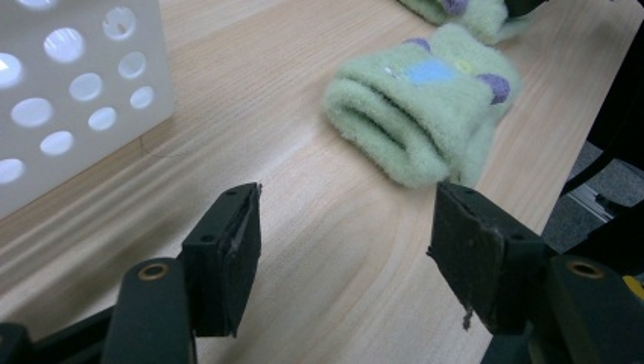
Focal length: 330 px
Find the depth of the green fleece seen at (x=419, y=97). (Unit: cm) Leave out the unit.
14.1
Not the length, the width: how wide is the green fleece seen at (x=419, y=97)? (Unit: cm) Leave out the unit.
7.7
nearer the camera? the white perforated basket seen at (x=85, y=87) or the purple pom-pom seen at (x=497, y=82)
white perforated basket
